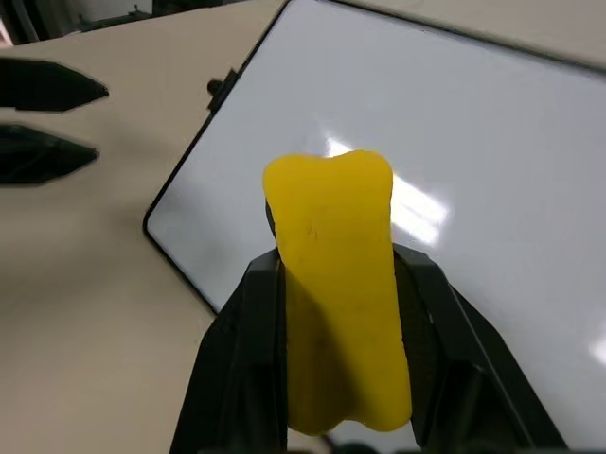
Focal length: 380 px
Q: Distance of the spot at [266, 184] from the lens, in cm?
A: The distance between the lens and the spot at [266, 184] is 9.3 centimeters.
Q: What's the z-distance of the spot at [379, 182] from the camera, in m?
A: From where the picture was taken, the spot at [379, 182] is about 0.092 meters away.
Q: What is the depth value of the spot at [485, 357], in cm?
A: Measured from the camera, the spot at [485, 357] is 6.1 centimeters away.
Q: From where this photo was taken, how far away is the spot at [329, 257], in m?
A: Looking through the camera, the spot at [329, 257] is about 0.084 meters away.
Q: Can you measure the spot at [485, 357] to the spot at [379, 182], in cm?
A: A straight line from the spot at [485, 357] to the spot at [379, 182] would be 4.6 centimeters long.
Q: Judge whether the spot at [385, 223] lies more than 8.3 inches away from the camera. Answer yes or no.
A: no
